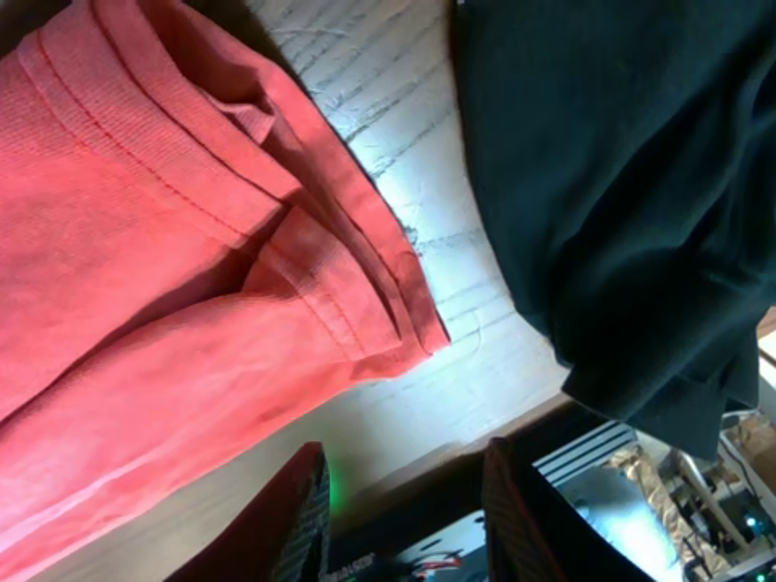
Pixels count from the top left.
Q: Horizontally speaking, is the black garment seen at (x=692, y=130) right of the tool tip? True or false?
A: true
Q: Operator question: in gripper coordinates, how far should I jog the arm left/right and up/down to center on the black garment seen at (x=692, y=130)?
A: right by 8.4 cm, up by 5.0 cm
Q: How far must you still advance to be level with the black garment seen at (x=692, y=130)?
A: about 8.6 cm
